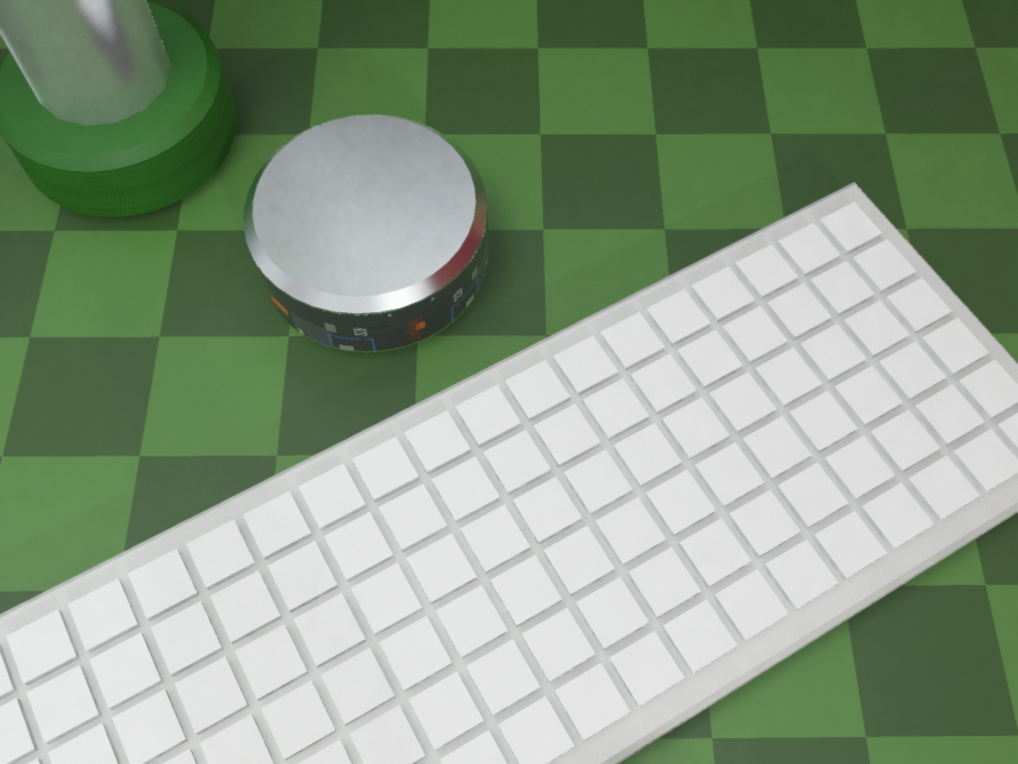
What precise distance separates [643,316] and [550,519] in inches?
3.28

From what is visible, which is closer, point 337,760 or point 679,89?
point 337,760

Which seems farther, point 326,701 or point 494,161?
point 494,161

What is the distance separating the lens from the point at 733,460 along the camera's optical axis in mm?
335

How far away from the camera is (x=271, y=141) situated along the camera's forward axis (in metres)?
0.41

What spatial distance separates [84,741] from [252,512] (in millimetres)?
79

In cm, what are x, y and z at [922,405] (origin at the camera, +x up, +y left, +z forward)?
(-0.8, -13.7, 34.5)

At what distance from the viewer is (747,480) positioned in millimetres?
332

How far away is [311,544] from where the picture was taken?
12.65 inches

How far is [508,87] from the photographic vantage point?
0.43 meters

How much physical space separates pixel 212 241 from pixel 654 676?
8.94 inches

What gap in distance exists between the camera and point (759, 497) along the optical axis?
12.97 inches

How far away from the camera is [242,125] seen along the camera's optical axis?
418 millimetres

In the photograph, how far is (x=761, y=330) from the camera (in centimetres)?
35.7

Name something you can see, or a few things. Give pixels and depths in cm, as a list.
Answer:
- can (369, 232): 35.3 cm

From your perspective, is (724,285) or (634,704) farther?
(724,285)

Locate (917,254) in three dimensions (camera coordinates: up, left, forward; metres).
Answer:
(0.046, -0.148, 0.376)

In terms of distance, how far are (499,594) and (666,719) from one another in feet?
0.20
